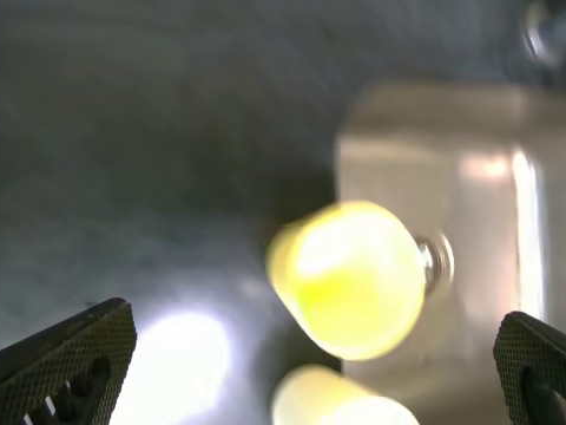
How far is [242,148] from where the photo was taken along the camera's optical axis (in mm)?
272

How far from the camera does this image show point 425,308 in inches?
12.34

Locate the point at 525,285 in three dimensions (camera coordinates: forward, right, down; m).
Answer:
(0.355, 0.232, 0.070)

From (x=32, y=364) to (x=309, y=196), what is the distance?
0.233m

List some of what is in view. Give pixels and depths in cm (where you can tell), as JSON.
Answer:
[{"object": "white cup", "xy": [333, 403], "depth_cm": 21.2}, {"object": "yellow cup", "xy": [350, 278]}]

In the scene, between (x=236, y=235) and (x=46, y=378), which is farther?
(x=236, y=235)

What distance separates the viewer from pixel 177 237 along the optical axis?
25.3cm

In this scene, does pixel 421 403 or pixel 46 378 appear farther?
pixel 421 403

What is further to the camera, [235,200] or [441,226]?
[441,226]

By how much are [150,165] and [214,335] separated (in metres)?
0.120

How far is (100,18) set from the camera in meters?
0.246

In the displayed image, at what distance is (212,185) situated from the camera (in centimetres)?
26.3

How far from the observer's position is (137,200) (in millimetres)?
247

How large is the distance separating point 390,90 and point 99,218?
244 millimetres

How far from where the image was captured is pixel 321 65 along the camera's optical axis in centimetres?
29.7

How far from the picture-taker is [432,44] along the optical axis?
33.5 cm

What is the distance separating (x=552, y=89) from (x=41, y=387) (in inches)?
18.87

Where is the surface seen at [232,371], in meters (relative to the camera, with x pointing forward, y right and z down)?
(0.259, -0.034, 0.108)
